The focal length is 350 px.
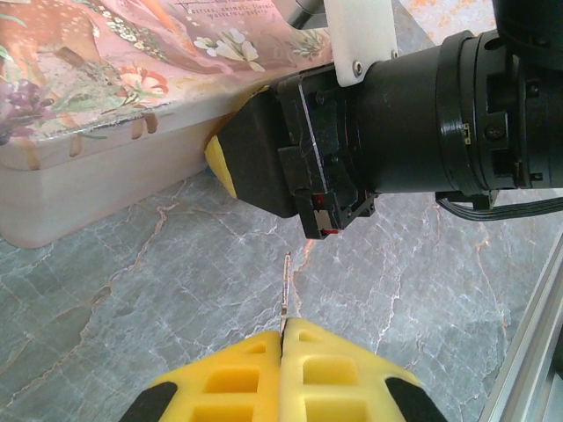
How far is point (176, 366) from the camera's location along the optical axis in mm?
173

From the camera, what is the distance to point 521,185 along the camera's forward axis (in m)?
0.115

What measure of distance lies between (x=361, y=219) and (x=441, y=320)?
10.8cm

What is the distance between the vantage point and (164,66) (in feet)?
0.464

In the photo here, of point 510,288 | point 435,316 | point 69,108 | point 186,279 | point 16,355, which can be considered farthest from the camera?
point 510,288

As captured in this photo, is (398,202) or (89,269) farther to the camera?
(398,202)

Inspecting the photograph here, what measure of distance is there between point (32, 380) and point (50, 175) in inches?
3.49

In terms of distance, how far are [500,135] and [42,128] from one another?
142 mm

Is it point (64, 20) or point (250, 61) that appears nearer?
point (64, 20)

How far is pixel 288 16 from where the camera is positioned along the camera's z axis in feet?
0.475

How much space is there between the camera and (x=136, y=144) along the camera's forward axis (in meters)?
0.142

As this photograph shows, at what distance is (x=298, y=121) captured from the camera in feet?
0.405

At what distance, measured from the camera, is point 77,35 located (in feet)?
0.420

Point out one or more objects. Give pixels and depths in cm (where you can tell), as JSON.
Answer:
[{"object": "pink printed tin", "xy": [98, 185], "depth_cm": 14.8}, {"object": "thin silvery key", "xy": [286, 282]}]

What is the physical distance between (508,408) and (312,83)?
314mm

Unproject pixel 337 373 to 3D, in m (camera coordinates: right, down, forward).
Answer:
(0.012, 0.033, 0.069)

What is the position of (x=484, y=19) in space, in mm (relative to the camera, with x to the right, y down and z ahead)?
(383, -355, 633)

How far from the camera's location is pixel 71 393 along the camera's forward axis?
147 millimetres
